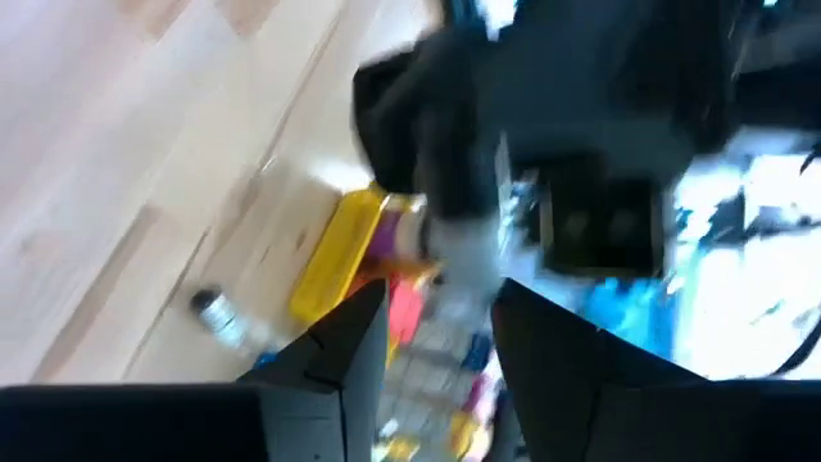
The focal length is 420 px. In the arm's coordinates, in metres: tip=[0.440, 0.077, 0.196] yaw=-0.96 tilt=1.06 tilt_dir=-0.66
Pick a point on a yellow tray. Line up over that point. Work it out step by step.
Yellow tray: at (321, 293)
Going straight down, the gripper lands at: (82, 245)
Offset right in the image: about 0.151 m
Offset up in the image: about -0.053 m
Image right, in the arm's axes = (cos(yaw), sin(yaw)) = (cos(-0.96), sin(-0.96)) = (0.574, -0.819)
Image up, in the arm's axes = (-sin(yaw), cos(yaw)) = (0.819, 0.574)
Move = offset right * image right + offset up * image up = 0.151 * (0.574, -0.819) + (-0.053) * (0.819, 0.574) = (0.043, -0.154) m
Target = tip + move = (0.440, 0.077) + (0.043, -0.154) = (0.483, -0.077) m
Length of the move = sqrt(0.043^2 + (-0.154)^2) = 0.160 m
Lined up before moving (within 0.02 m)? 0.160 >= 0.02, so no
